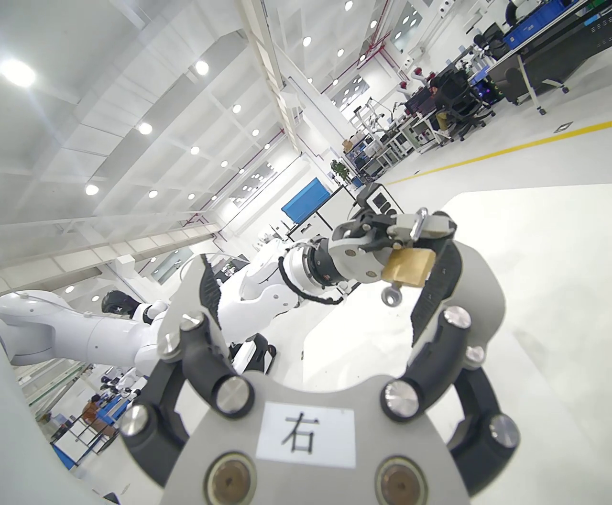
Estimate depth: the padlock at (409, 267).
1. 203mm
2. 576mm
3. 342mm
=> 1. 203mm
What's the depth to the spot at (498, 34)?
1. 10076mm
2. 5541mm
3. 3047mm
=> 3. 3047mm
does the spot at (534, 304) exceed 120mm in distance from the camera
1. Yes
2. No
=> 1. Yes
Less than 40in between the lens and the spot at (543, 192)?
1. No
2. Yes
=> 2. Yes
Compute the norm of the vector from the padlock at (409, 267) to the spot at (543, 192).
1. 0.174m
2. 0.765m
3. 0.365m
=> 3. 0.365m
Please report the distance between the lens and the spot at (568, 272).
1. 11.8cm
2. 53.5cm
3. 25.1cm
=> 3. 25.1cm
